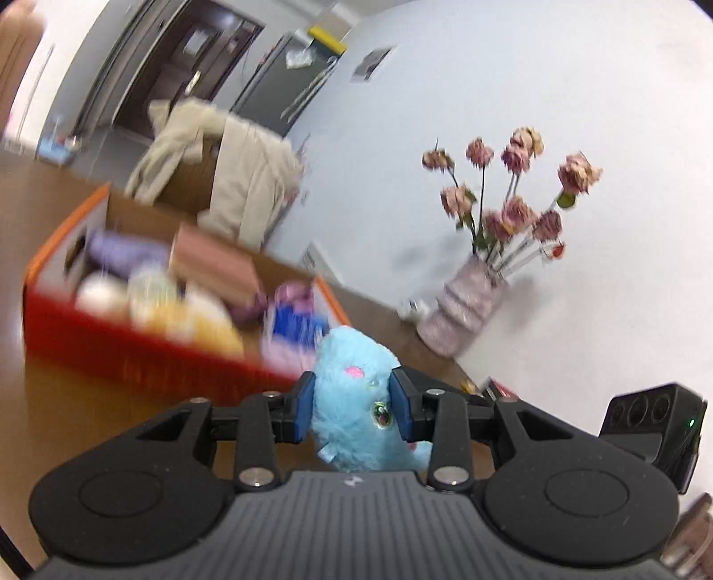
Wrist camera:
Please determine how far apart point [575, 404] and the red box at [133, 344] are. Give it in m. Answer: Somewhere around 0.749 metres.
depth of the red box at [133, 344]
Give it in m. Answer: It's roughly 0.186 metres from the lens.
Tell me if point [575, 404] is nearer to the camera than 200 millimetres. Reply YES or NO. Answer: NO
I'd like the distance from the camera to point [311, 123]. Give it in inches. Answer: 91.3 inches.
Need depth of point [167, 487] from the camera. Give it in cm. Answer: About 4.9 centimetres from the camera.
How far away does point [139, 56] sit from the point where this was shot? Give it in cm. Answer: That's 259.5 centimetres.
